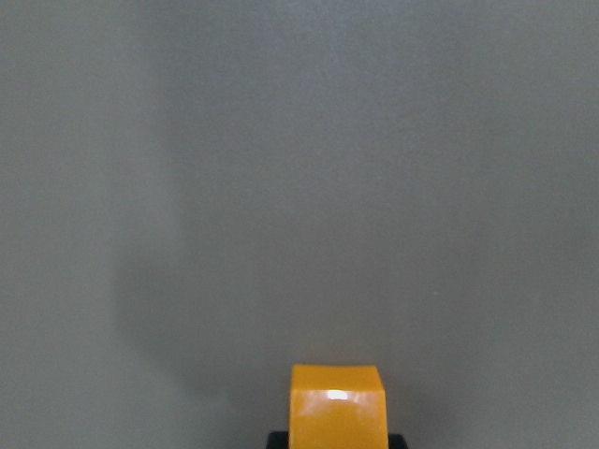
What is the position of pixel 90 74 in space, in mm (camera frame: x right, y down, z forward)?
(-76, -54, 157)

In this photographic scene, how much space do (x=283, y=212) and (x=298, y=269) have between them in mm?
22

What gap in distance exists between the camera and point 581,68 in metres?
0.151

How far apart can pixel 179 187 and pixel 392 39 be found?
9.3 cm

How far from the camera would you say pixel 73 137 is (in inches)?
6.25

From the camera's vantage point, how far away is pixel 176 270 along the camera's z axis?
162mm

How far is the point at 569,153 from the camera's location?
0.504ft

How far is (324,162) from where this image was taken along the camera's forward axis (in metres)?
0.157

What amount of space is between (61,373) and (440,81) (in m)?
0.179

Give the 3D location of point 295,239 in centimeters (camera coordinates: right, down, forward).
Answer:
(-0.2, 0.6, 15.9)

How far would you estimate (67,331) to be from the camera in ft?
0.542

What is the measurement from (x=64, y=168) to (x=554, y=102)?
0.178 meters

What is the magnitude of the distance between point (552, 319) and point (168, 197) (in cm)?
14.9

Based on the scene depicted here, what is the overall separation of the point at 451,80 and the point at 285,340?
0.367 ft

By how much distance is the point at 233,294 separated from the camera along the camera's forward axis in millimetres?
162

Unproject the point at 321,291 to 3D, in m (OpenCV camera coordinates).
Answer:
(0.008, 0.025, 0.161)

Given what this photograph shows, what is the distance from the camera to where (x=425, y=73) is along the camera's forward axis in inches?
6.01

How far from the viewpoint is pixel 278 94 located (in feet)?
0.509
